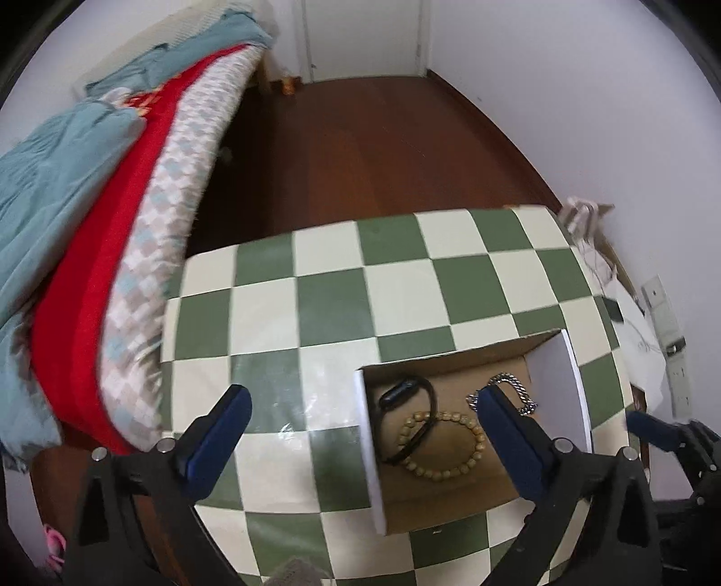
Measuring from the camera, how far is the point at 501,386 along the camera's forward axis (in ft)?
0.786

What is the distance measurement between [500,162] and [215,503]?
1.491 m

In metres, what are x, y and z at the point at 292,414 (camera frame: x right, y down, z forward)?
(-0.065, 0.100, 0.235)

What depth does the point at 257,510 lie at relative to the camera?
19.3 cm

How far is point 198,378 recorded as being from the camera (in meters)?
0.247

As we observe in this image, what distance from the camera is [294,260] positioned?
304 millimetres

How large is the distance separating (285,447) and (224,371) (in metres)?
0.098

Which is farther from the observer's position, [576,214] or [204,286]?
[576,214]

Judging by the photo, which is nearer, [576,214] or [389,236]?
[389,236]

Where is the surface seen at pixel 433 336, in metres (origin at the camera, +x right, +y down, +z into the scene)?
(0.069, 0.030, 0.265)

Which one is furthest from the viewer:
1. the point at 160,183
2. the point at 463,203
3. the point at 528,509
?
the point at 463,203

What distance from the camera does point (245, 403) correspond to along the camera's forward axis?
102mm

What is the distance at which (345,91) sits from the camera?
1.405 metres

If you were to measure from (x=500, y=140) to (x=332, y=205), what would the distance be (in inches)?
38.03

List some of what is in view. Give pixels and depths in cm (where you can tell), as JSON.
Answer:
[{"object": "checkered table", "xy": [405, 280], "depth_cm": 29.2}, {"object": "bed", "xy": [134, 216], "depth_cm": 32.3}, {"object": "silver chain", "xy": [517, 390]}, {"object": "dark wooden floor", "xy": [360, 135], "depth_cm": 114.0}]

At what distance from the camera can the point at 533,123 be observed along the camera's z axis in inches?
32.73

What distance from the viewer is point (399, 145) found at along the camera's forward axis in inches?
43.32

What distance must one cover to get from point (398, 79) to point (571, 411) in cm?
222.1
